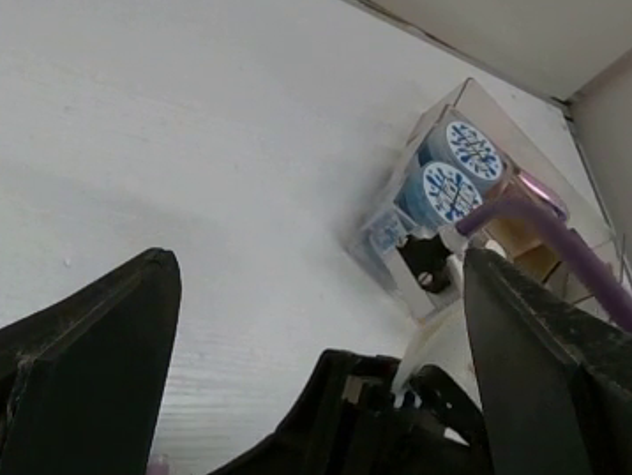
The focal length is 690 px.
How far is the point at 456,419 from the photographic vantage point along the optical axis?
26.3 cm

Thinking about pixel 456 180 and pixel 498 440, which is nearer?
pixel 498 440

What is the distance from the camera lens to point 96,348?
10.4 cm

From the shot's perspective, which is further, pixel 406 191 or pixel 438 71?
pixel 438 71

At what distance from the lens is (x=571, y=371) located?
0.262ft

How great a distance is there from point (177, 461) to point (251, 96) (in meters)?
0.279

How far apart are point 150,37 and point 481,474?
0.377 metres

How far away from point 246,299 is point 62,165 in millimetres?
133

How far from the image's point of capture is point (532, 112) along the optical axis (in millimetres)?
866

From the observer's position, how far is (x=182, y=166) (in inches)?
17.72

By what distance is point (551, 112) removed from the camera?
0.913 meters

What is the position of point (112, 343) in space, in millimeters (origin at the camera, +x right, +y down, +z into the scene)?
(-32, 16, 110)

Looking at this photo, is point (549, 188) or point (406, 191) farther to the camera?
point (549, 188)

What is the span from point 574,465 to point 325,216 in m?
0.441

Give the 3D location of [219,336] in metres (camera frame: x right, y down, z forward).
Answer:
(-0.055, 0.056, 0.408)

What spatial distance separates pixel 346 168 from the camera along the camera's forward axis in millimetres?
560

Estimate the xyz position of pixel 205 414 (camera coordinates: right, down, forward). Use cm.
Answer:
(-5.9, 9.4, 38.0)

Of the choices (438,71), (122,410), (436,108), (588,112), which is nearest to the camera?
(122,410)

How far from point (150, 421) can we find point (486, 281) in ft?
0.219

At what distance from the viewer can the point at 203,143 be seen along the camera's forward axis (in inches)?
18.60

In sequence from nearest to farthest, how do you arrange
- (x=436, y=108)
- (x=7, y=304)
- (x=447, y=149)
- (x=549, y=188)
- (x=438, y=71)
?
(x=7, y=304) → (x=447, y=149) → (x=436, y=108) → (x=549, y=188) → (x=438, y=71)

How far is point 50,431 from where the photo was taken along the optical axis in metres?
0.089
